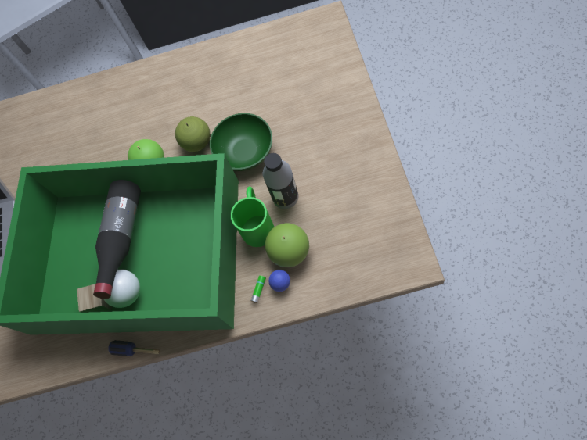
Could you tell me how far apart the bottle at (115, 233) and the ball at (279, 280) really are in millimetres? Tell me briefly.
About 312 mm, straight-line.
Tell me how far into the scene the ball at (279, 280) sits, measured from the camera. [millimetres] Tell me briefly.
Depth: 998 mm.
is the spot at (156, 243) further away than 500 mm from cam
yes
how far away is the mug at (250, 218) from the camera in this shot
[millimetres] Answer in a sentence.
That's 1088 mm.
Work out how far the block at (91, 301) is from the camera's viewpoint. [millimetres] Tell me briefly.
Around 1021 mm.
